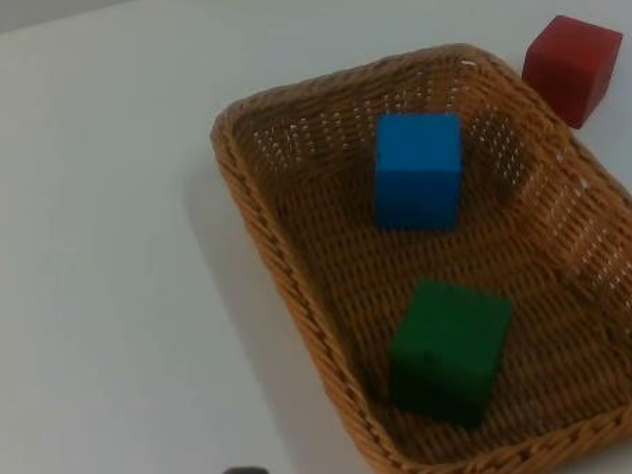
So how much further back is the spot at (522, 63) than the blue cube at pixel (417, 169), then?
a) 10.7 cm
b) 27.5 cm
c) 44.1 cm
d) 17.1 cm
d)
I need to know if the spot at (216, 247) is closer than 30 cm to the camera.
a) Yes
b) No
b)
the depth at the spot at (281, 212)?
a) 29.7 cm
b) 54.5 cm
b)
